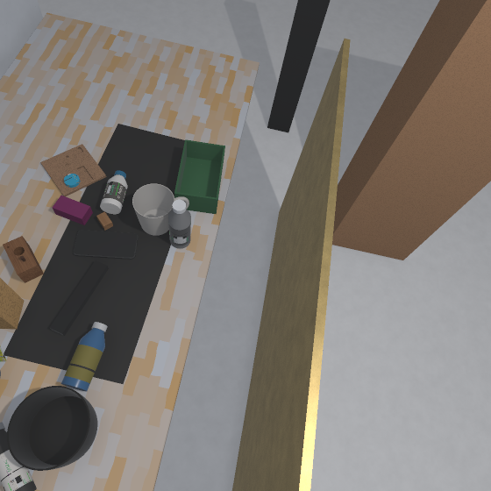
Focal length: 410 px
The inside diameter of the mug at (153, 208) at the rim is 96 mm.
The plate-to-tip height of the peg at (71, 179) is 10 mm.
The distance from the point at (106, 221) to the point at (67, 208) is 99 mm.
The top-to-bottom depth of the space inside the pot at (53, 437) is 94 mm.
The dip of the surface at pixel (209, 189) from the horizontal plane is 0 degrees.
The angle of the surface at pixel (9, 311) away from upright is 0 degrees.
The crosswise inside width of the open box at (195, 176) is 102 mm.
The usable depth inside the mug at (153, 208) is 100 mm.
